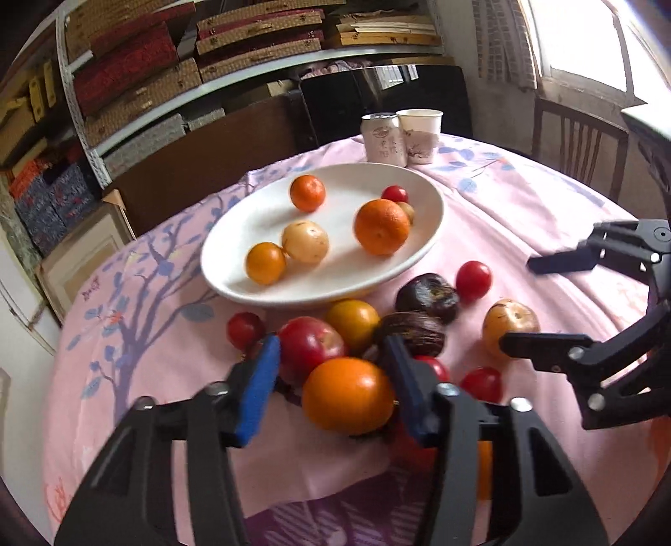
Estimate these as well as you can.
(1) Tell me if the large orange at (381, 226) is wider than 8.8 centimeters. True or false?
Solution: False.
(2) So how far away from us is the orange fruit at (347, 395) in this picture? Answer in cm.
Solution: Approx. 9.8 centimeters.
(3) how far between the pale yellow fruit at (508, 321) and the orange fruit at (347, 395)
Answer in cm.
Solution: Approx. 10.6 centimeters.
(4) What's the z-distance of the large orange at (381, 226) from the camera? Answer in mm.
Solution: Approx. 199 millimeters.
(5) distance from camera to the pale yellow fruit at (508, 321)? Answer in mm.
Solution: Approx. 127 millimeters.
